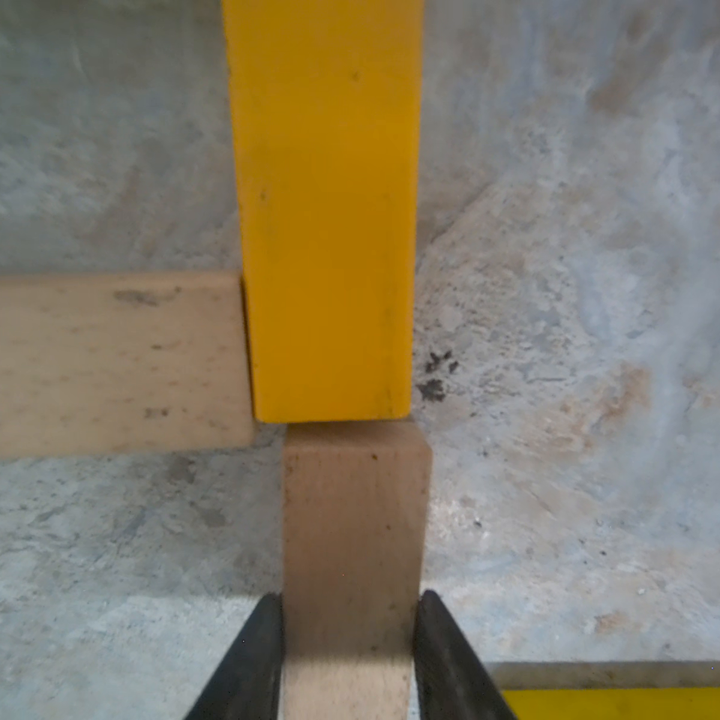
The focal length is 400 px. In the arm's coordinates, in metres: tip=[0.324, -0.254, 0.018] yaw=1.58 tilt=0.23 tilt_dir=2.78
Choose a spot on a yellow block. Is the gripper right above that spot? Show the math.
Yellow block: pixel (324, 58)
Going straight down, the gripper lands at: (350, 604)
Error right in the picture ≈ -0.004 m
Error up in the picture ≈ 0.101 m
Picture right, in the arm's axes = (cos(yaw), sin(yaw)) = (cos(1.58), sin(1.58)) = (-0.009, 1.000)
Picture up, in the arm's axes = (-sin(yaw), cos(yaw)) = (-1.000, -0.009)
Move = error right × picture right + error up × picture up = -0.004 × (-0.009, 1.000) + 0.101 × (-1.000, -0.009) = (-0.101, -0.005) m
Goal = tip + move = (0.324, -0.254) + (-0.101, -0.005) = (0.223, -0.259) m
Distance to move = √((-0.101)² + (-0.005)²) = 0.101 m
Lined up (within 0.02 m)? 0.101 ≥ 0.02, so no
